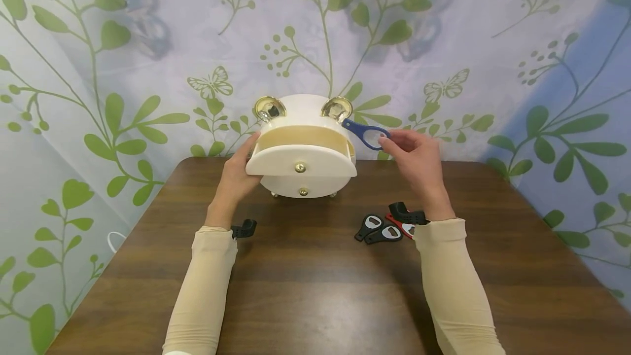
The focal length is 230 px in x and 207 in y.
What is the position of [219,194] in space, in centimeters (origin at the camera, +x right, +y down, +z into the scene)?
(-16.8, 3.2, 42.5)

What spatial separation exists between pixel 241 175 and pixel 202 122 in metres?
0.377

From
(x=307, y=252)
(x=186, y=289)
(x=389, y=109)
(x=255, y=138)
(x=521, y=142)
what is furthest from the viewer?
(x=521, y=142)

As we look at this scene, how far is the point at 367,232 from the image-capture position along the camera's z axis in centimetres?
54.4

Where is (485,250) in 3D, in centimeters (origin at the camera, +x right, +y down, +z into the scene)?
(39.7, 18.3, 52.8)

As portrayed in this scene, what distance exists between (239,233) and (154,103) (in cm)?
46.2

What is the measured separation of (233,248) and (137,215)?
35.1 cm

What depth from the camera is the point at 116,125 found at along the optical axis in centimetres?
54.6

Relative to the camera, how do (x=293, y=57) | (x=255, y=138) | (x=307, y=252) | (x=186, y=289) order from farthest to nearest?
(x=293, y=57), (x=307, y=252), (x=255, y=138), (x=186, y=289)

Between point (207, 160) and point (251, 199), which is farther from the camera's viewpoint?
point (207, 160)

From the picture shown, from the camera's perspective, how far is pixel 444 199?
1.163 ft

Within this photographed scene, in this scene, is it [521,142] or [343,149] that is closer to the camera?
[343,149]

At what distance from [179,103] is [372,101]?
0.530m

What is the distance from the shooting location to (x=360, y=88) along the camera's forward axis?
58.9cm

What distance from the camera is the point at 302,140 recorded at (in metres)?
0.464

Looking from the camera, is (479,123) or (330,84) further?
(479,123)

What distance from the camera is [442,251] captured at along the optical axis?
0.348m

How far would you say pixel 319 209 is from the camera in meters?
0.609

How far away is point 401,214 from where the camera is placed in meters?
0.391

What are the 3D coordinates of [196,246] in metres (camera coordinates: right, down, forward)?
(-0.192, 0.125, 0.386)

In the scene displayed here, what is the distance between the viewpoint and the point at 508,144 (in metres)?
0.695

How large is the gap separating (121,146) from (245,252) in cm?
42.0

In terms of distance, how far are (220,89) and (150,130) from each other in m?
0.225
